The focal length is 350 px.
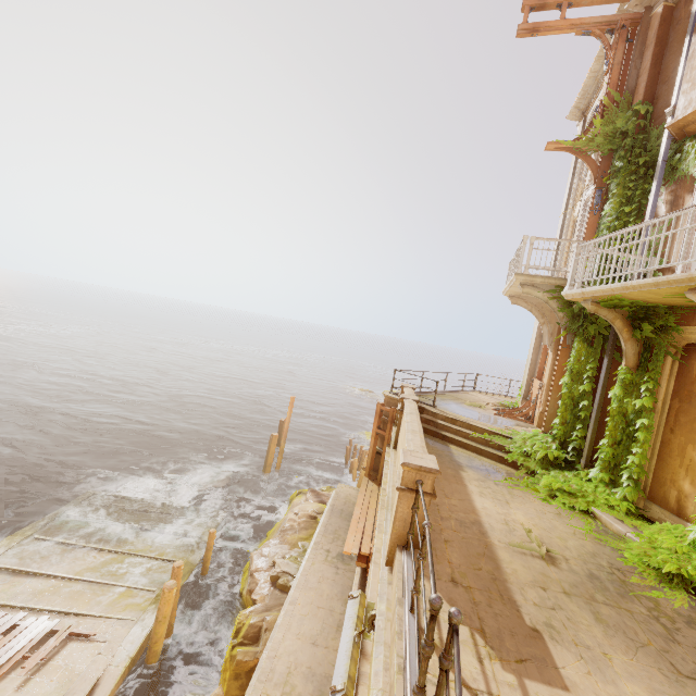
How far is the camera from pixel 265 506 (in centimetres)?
2055

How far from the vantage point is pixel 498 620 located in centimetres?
387

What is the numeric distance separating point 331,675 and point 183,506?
13177mm

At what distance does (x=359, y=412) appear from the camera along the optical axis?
155ft

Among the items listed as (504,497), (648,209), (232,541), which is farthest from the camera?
(232,541)

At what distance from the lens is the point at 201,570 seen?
13430mm

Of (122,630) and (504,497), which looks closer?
(504,497)

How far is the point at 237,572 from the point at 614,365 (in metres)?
16.0

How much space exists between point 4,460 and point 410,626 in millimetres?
27185

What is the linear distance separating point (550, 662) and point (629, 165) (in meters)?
11.0

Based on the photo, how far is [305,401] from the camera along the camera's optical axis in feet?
158

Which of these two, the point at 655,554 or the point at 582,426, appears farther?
the point at 582,426

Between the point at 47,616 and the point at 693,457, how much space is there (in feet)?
55.4

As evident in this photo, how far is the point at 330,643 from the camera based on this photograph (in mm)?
8250

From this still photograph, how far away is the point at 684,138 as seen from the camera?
25.6 ft

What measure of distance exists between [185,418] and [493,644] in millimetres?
34329

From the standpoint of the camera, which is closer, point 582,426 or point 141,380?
point 582,426

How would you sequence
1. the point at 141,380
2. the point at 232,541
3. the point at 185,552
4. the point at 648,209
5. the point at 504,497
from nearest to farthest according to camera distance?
the point at 504,497 < the point at 648,209 < the point at 185,552 < the point at 232,541 < the point at 141,380

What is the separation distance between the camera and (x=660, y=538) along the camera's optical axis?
6.01m

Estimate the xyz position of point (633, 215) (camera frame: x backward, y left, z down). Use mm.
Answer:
(-8758, -7184, -3325)

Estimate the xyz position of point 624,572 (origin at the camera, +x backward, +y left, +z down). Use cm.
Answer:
(-524, -417, 338)

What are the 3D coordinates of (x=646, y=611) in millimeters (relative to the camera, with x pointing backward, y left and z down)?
(-4445, -3813, 3369)

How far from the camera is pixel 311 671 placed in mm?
7508
